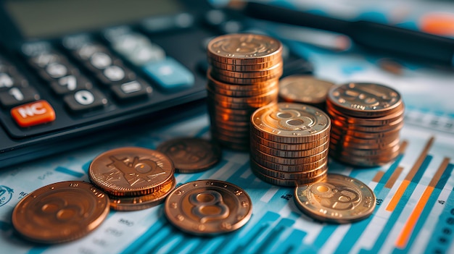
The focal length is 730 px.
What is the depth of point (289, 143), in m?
0.187
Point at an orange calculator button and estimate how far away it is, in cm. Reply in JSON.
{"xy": [33, 113], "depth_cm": 19.6}
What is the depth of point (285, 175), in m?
0.191
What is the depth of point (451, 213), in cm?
18.1
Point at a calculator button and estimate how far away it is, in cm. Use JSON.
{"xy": [170, 74], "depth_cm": 22.0}
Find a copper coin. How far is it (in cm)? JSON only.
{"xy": [60, 212], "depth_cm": 17.7}
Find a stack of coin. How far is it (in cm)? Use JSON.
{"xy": [240, 84], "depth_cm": 20.0}
